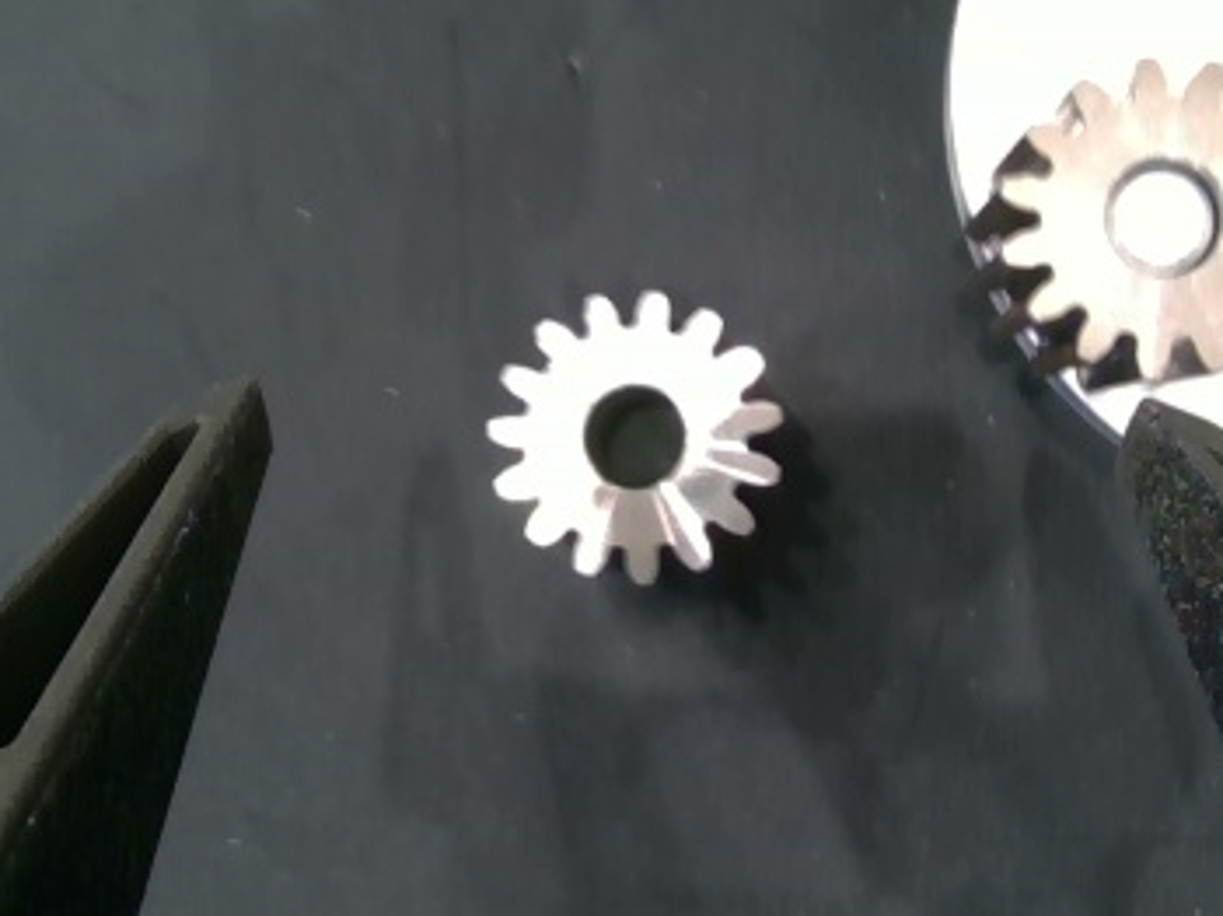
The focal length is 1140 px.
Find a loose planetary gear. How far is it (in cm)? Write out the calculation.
Position in the image: (630, 442)
Edge pixels: (517, 451), (781, 422)
Apparent size = sqrt((781 - 517)^2 + (451 - 422)^2) = 266 px
Real size ≈ 3.9 cm
Depth = focal length * real size / apparent size = 1140 * 3.9 / 266 = 16.7 cm
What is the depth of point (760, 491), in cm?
18.9
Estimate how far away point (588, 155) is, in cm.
19.2
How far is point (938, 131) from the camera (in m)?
0.19
